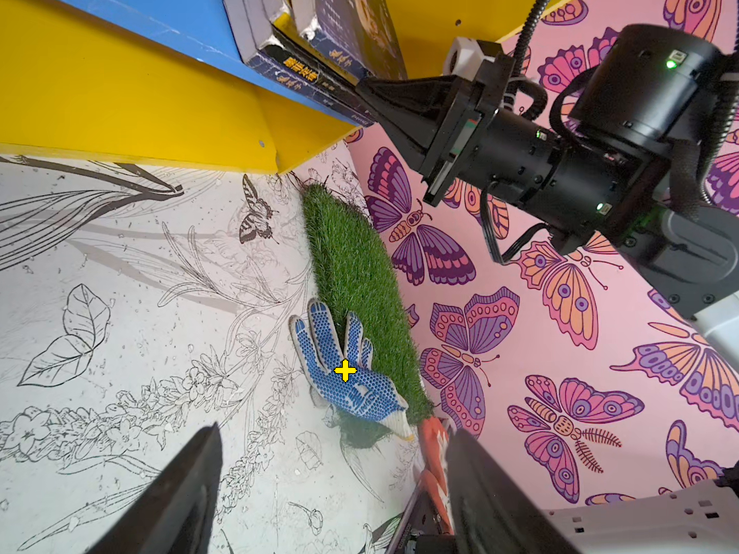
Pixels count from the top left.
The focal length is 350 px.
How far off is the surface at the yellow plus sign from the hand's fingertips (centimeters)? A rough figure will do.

33 cm

